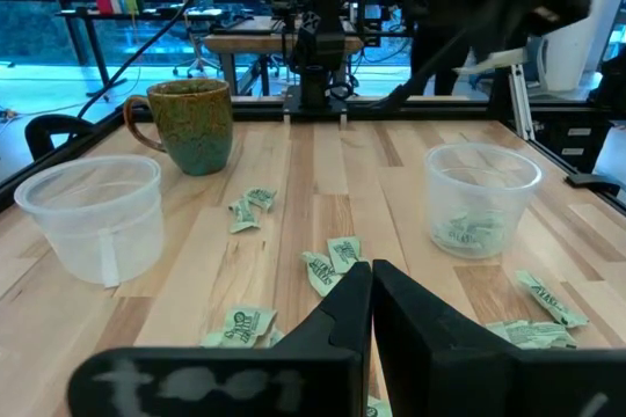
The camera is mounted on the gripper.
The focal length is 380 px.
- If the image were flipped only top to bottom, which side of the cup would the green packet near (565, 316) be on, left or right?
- right
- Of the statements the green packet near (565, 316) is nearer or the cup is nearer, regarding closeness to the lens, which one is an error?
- the cup is nearer
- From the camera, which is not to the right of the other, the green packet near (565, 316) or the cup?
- the cup
